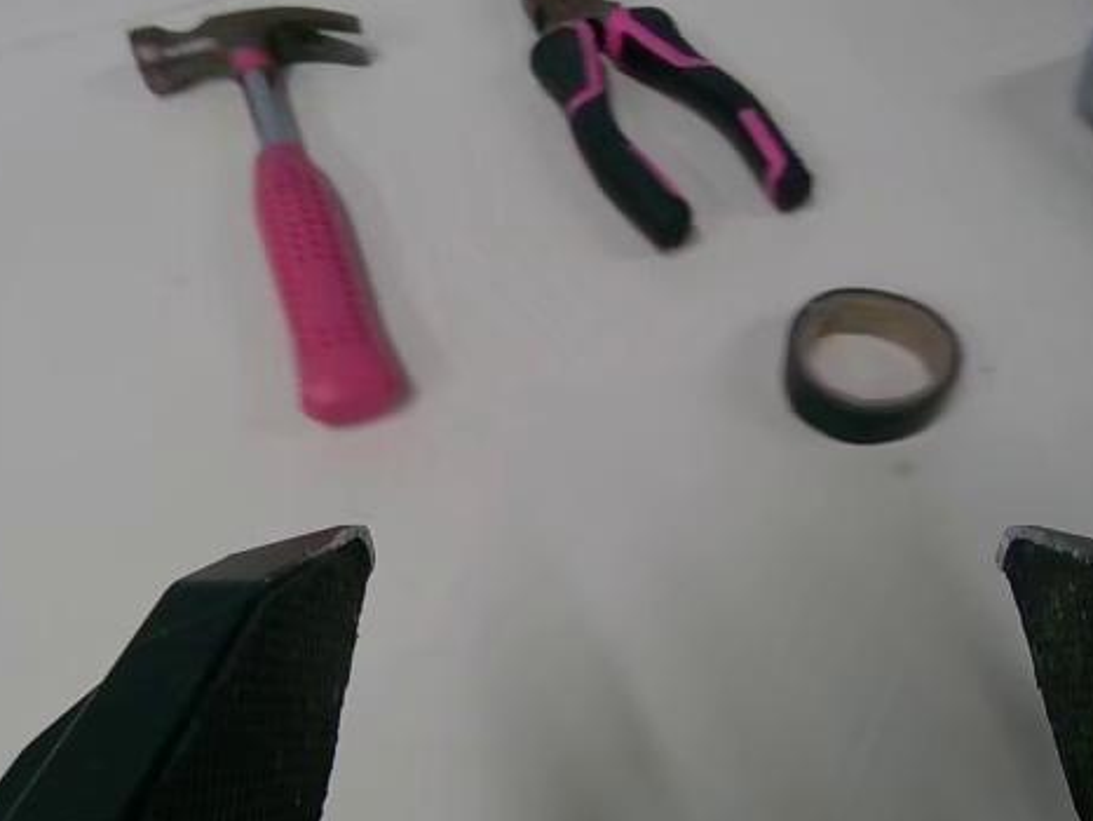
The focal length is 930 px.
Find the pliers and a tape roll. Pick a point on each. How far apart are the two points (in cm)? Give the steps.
Pliers: at (585, 29), depth ≈ 29.7 cm
Tape roll: at (892, 317), depth ≈ 23.1 cm
Gap in the image plane ≈ 13.2 cm
Depth gap = 29.7 - 23.1 = 6.6 cm
Total distance = √(gap in the image plane² + depth gap²) = √(13.2² + 6.6²) = 14.8 cm
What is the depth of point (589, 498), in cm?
20.9
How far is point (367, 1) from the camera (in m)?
0.329
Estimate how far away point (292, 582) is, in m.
0.079
